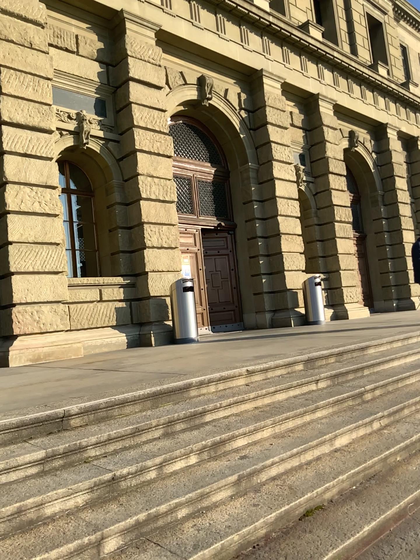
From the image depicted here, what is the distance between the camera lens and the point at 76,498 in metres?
2.43

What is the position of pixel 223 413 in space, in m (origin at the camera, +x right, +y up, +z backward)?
(0.11, -1.08, -3.59)

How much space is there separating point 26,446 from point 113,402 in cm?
80

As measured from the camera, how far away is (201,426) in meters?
3.35

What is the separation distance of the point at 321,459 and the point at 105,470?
150 cm

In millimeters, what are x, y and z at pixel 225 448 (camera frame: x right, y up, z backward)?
(110, -1175, -3119)

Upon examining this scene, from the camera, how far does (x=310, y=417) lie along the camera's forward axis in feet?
12.4

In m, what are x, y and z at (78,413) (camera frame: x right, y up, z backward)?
(-0.89, -0.95, -3.17)

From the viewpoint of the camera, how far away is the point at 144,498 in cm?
252

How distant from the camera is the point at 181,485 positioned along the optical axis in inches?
105

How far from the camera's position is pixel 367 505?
276cm

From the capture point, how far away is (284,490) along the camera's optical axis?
283cm

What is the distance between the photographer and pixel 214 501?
2615 millimetres

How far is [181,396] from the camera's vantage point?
3.74m
